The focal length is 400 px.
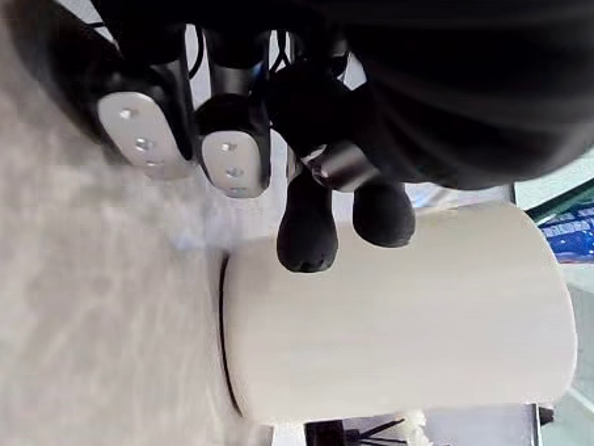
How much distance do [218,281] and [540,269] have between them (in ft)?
0.364

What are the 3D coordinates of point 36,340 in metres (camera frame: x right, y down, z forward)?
(-0.042, 0.019, 0.065)

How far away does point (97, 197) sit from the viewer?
0.085m

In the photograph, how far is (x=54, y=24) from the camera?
0.075 metres

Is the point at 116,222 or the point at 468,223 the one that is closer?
the point at 116,222

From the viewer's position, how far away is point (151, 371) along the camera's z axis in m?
0.099

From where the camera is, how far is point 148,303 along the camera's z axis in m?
0.100

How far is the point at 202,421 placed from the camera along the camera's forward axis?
0.423ft

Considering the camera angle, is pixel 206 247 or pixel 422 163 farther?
pixel 206 247

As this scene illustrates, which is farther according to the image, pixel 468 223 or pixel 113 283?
pixel 468 223

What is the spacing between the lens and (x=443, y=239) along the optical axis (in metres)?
0.140

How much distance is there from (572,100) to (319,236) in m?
0.065

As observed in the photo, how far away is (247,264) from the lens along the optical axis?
0.486ft

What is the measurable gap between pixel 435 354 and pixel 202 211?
0.305ft

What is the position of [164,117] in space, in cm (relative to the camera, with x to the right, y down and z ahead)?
(-2.8, -2.2, 8.2)

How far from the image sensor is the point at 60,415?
68mm

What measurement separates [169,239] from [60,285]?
0.044 metres

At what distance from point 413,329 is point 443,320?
0.034 feet

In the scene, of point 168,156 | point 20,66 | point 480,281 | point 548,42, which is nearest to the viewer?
point 548,42

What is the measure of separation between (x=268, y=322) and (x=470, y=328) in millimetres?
67

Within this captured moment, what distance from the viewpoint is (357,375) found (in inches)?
5.41

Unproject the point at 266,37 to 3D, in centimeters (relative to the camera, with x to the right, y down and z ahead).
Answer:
(-0.7, -4.3, 9.1)

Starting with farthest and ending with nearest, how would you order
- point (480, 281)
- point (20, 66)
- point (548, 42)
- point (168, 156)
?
point (480, 281) → point (168, 156) → point (20, 66) → point (548, 42)
